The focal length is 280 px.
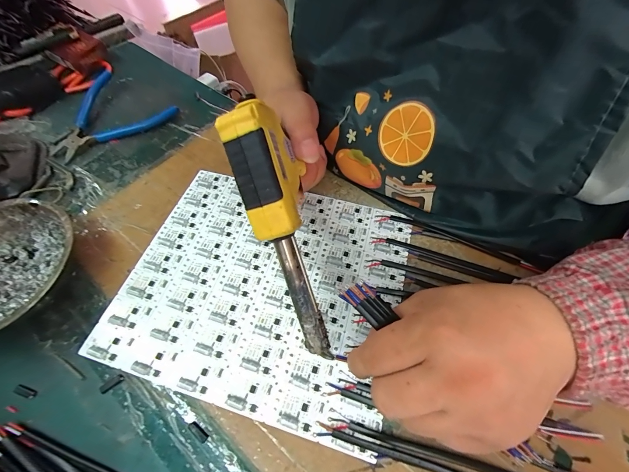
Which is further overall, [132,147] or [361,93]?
[132,147]

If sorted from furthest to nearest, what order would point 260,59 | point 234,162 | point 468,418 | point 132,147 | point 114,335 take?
1. point 132,147
2. point 260,59
3. point 114,335
4. point 234,162
5. point 468,418

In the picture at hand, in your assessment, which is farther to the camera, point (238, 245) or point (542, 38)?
point (238, 245)

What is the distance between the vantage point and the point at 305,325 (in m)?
0.193

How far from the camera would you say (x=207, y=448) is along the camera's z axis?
197 mm

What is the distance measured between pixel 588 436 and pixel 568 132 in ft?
0.651

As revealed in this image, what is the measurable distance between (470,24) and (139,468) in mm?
350

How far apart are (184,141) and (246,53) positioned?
12.8 centimetres

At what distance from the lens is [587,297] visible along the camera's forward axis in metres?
0.162

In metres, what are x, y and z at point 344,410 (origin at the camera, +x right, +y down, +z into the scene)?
(0.022, 0.126, 0.202)

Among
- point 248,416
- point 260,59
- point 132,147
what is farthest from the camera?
point 132,147

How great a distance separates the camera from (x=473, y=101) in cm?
17.3

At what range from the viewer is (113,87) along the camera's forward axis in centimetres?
39.4

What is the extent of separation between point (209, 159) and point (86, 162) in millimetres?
147

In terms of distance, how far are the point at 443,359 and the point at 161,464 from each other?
0.201 metres

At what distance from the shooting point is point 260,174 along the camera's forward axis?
0.547ft

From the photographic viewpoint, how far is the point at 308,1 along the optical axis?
21.8 cm

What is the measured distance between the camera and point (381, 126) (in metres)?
0.223

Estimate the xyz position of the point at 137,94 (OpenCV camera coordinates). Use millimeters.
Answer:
(-247, -197, 390)

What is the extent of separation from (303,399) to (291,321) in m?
0.058

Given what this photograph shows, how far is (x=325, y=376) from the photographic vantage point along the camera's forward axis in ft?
0.700

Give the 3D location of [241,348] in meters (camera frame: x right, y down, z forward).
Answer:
(-0.058, 0.090, 0.224)

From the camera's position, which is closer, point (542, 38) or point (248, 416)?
point (542, 38)
